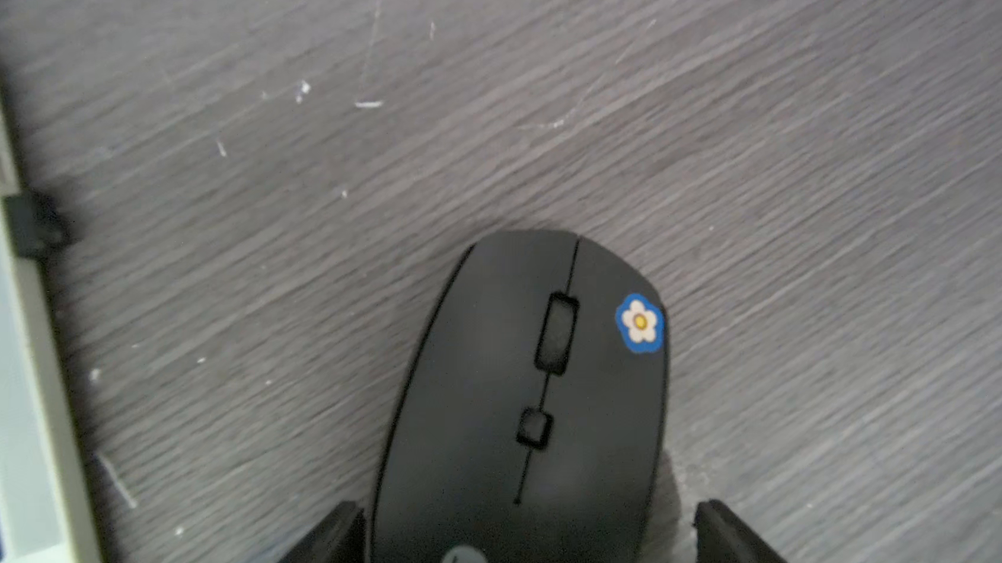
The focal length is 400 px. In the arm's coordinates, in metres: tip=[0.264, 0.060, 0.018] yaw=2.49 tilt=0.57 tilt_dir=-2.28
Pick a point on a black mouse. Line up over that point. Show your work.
Black mouse: at (519, 426)
Spot straight below the gripper: (540, 519)
Error right in the image ≈ -0.005 m
Error up in the image ≈ 0.024 m
Image right, in the arm's axes = (cos(yaw), sin(yaw)) = (cos(2.49), sin(2.49)) = (-0.795, 0.606)
Image up, in the arm's axes = (-sin(yaw), cos(yaw)) = (-0.606, -0.795)
Move = error right · image right + error up · image up = -0.005 · (-0.795, 0.606) + 0.024 · (-0.606, -0.795) = (-0.011, -0.022) m
New position = tip + move = (0.264, 0.060) + (-0.011, -0.022) = (0.253, 0.038) m
Distance to move = √((-0.011)² + (-0.022)²) = 0.025 m
Lined up before the move (within 0.02 m)? 0.025 ≥ 0.02, so no
